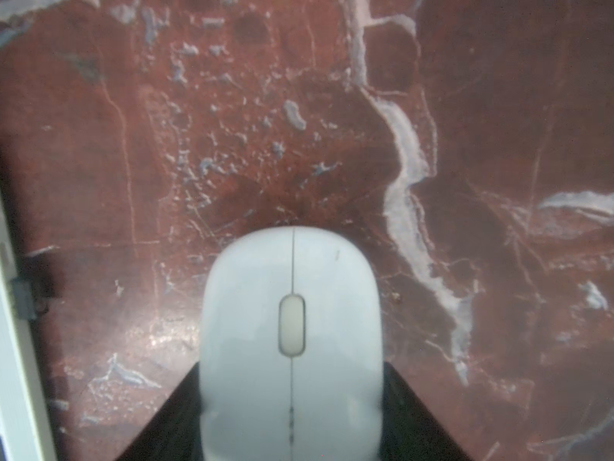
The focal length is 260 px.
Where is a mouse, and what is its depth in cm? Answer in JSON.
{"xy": [293, 357], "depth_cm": 7.2}
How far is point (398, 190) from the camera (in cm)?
9.3
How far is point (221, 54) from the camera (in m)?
0.084
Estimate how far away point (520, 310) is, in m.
0.103
